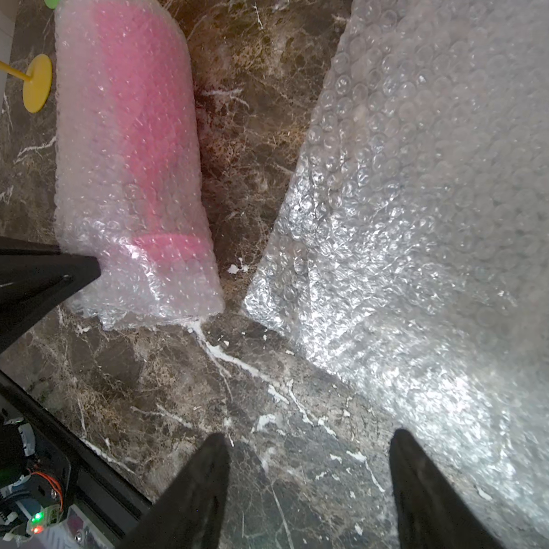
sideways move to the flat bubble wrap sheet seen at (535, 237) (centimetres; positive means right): +11.1
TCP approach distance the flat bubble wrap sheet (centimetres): 8.1
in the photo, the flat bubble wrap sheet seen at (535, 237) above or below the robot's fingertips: above
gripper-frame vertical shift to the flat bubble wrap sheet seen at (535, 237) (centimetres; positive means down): -3.5
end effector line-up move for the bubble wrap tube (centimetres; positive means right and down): -11.9, -6.8
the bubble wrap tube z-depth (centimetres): 21.1
